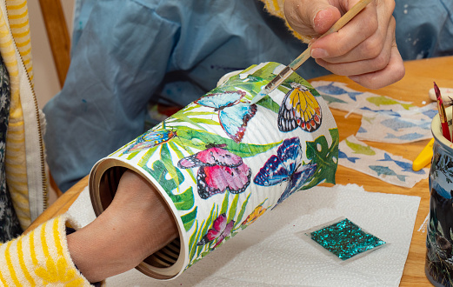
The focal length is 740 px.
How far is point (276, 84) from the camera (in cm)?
65.5
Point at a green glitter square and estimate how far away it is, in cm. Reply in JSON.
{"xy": [345, 239], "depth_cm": 68.8}
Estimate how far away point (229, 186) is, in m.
0.587
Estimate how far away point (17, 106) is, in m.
0.798
